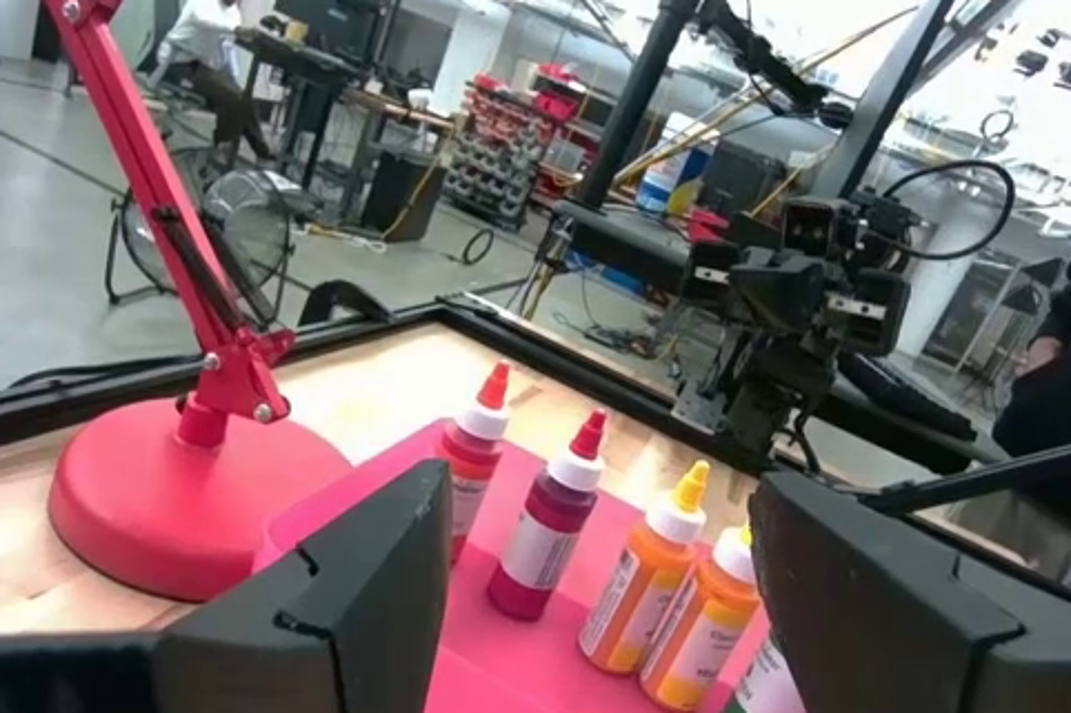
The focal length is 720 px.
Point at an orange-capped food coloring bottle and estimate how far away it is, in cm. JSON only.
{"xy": [718, 598], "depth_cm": 35.3}
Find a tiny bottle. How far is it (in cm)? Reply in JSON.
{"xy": [658, 554], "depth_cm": 36.3}
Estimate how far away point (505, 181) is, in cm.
415.3
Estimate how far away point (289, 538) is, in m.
0.28
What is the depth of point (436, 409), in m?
0.64
